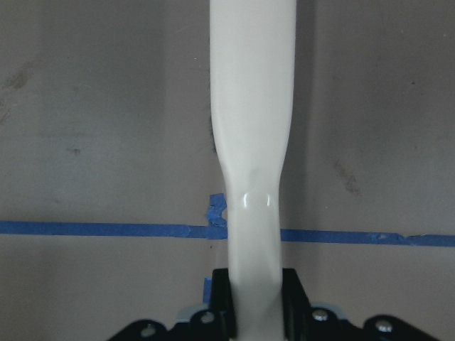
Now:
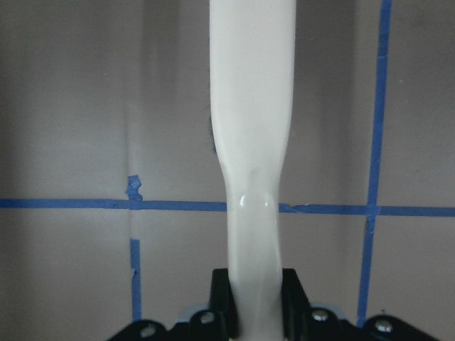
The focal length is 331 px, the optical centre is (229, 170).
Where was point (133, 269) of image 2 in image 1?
hidden
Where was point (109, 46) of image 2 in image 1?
[165, 60]
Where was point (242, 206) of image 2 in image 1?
moved
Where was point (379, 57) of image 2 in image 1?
out of view
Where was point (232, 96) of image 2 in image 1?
moved
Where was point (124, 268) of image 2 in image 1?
hidden
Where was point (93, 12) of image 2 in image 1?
[146, 16]
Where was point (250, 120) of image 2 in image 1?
moved
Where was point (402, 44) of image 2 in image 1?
out of view
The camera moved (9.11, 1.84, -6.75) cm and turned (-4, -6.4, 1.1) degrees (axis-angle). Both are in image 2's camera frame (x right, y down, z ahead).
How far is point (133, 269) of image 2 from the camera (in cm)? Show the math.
In image 1: hidden, so can't triangulate
Estimated depth: about 34.6 cm
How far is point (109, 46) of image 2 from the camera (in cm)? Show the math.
In image 1: (165, 60)
Lens distortion: small
Without the rotation = (165, 60) rotated by (4, 6.4, -1.1) degrees = (199, 37)
Shift in x = 199 - 109 = 90 px
Pixels from centre = 199 - 229 = -30 px
Depth = (focal length * move right - pixels from centre * move ahead) / shift = (331 * 9.11 - (-30) * (-6.75)) / 90 = (3015.41 - 202.5) / 90 = 2812.91 / 90 = 31.3 cm
